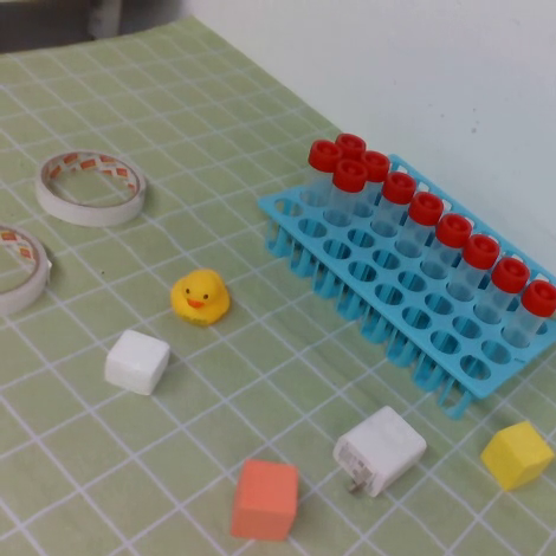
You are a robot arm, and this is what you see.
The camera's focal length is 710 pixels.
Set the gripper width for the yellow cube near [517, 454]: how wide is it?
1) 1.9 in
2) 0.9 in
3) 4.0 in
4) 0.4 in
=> 1) 1.9 in
